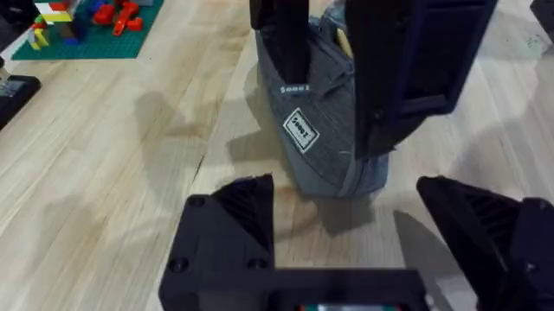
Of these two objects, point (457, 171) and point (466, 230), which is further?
point (457, 171)

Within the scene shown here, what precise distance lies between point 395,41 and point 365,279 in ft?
0.27

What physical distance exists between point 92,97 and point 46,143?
0.07 meters

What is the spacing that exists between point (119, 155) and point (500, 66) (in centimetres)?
42.4

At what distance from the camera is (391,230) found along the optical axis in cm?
24.3

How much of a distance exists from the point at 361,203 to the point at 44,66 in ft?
1.34

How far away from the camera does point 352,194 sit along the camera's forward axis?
0.24 m

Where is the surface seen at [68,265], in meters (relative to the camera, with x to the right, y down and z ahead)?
(-0.152, 0.079, 0.233)

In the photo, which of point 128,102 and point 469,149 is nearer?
point 469,149

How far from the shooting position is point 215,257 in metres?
0.12

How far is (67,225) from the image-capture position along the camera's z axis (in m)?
0.25

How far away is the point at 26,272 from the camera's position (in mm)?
231

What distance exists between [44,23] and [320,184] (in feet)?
1.41

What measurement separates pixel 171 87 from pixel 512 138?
35.0 centimetres

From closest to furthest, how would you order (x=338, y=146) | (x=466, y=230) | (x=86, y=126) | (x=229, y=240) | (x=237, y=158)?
1. (x=229, y=240)
2. (x=466, y=230)
3. (x=338, y=146)
4. (x=237, y=158)
5. (x=86, y=126)

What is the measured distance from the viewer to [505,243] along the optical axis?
136 millimetres

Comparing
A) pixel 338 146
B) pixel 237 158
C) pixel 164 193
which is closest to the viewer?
pixel 338 146

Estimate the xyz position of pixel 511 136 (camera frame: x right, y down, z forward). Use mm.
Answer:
(223, -21, 297)

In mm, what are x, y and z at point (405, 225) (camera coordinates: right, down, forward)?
(102, 52, 245)

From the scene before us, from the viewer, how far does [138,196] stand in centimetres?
26.8

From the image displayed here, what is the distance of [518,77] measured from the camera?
0.35m

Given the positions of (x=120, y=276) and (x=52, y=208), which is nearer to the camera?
(x=120, y=276)

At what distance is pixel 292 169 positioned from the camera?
0.28m
